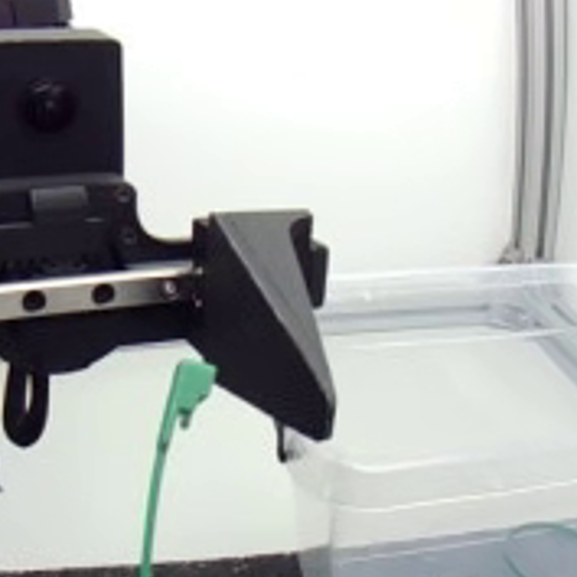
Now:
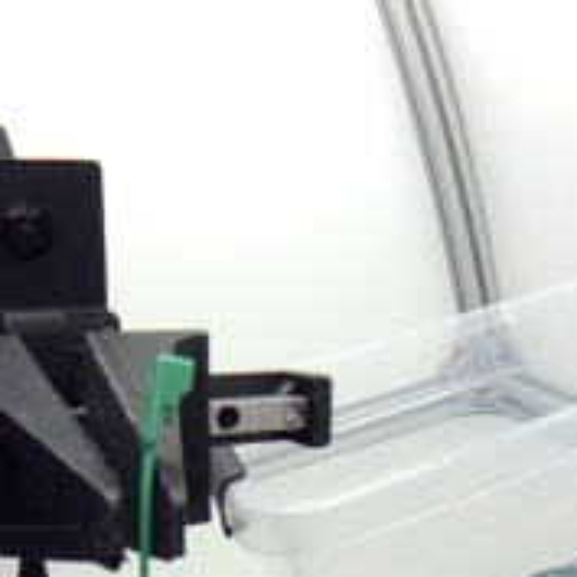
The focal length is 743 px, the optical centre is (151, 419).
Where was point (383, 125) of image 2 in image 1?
[485, 25]
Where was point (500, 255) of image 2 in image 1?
[568, 185]
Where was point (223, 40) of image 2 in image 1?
out of view
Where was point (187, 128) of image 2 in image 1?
out of view
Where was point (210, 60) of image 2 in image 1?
out of view
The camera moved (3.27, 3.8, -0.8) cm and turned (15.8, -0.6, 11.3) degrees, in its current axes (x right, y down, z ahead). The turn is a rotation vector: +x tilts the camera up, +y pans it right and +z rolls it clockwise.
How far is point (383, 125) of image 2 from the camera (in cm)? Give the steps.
Match in image 1: (485, 25)
Lens distortion: too large to triangulate
Depth ~ 73.6 cm
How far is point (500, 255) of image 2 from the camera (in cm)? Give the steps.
Match in image 1: (568, 185)
Lens distortion: too large to triangulate
Depth ~ 73.6 cm
